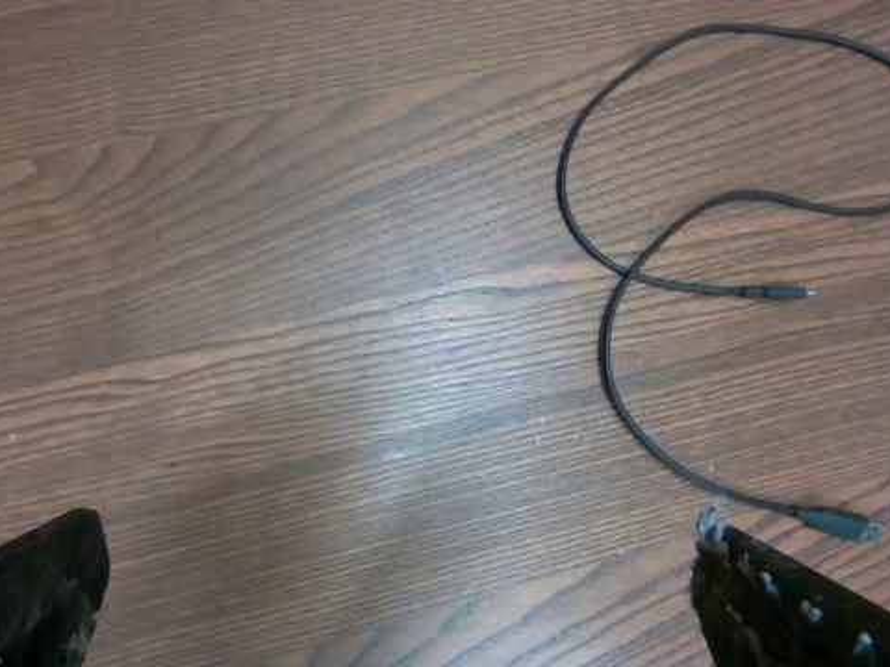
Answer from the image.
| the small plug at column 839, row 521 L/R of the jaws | Right |
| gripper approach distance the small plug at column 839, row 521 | 7.0 inches |
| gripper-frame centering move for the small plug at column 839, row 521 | Right: 9.2 inches and down: 6.4 inches |
